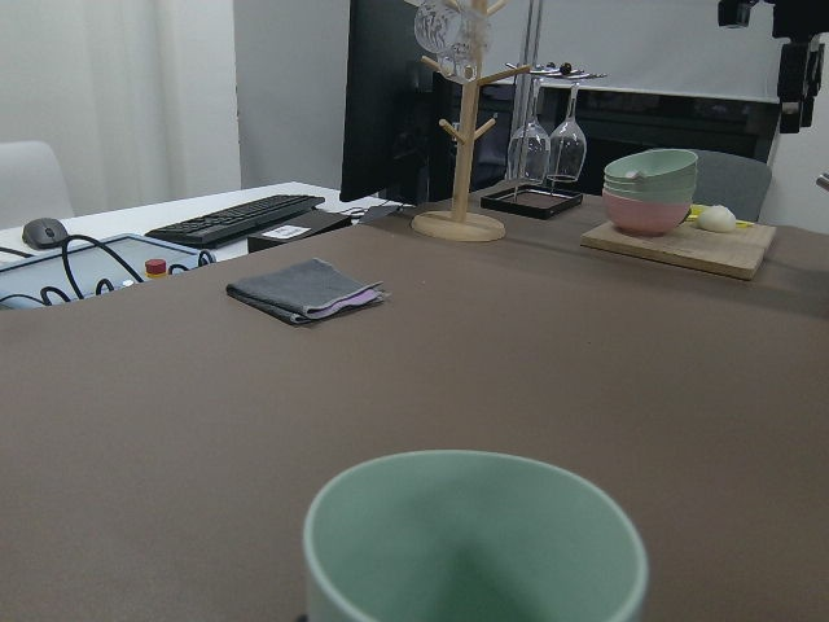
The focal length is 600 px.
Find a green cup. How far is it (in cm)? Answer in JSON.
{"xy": [424, 537], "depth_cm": 17.4}
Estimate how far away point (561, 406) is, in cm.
46.3
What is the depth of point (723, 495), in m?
0.373
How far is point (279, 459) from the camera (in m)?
0.378
